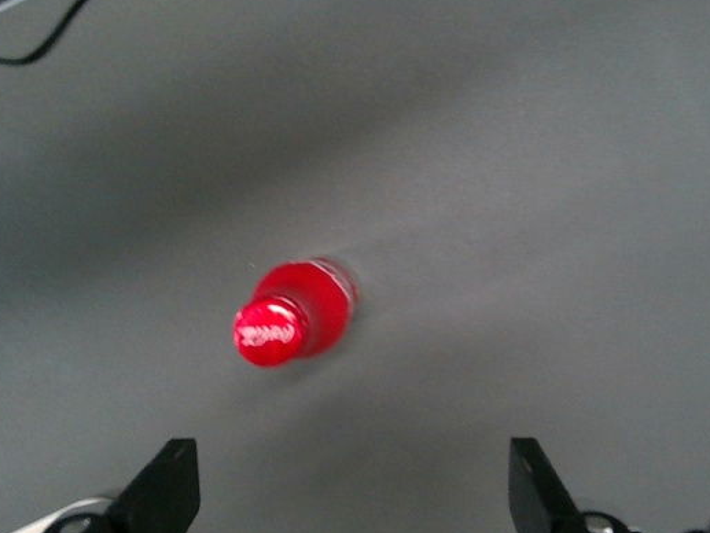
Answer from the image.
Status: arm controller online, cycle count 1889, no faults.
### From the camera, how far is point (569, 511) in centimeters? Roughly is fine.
roughly 10 centimeters

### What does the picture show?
A small red bottle with a red cap stands on a plain grey surface, with two black gripper fingers at the bottom edge.

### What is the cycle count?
The cycle count is 1889.

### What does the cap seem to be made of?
It seems to be made of plastic.

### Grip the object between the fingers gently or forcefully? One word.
Gently

